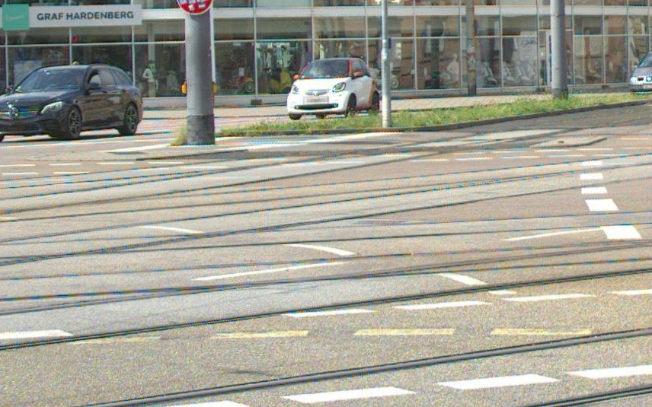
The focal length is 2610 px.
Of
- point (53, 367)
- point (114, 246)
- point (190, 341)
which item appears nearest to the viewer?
point (53, 367)

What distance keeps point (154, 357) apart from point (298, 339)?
0.96 metres

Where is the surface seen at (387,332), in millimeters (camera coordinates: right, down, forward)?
(312, 655, 13294)

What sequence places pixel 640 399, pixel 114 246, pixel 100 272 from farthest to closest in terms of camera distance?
pixel 114 246
pixel 100 272
pixel 640 399

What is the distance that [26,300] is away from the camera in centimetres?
1584

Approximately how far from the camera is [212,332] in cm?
1362

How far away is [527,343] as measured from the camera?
1281 centimetres

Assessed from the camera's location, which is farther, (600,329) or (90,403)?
(600,329)

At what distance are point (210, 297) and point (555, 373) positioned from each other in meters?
4.55

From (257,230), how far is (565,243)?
134 inches

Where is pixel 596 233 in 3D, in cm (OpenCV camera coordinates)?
(210, 23, 2020)

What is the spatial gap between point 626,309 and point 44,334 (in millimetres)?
3144

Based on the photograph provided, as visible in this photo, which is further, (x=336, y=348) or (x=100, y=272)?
(x=100, y=272)

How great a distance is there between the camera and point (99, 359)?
12509mm

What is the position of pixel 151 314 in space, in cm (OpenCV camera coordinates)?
(-96, 61, 1455)

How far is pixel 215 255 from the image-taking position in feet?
62.0

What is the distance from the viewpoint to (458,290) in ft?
50.9

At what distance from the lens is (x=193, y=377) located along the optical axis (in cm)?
1169

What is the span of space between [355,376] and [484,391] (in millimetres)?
875

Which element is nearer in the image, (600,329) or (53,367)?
(53,367)

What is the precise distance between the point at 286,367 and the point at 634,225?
29.7ft

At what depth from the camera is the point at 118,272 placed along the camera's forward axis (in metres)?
17.7

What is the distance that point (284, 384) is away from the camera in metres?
11.4
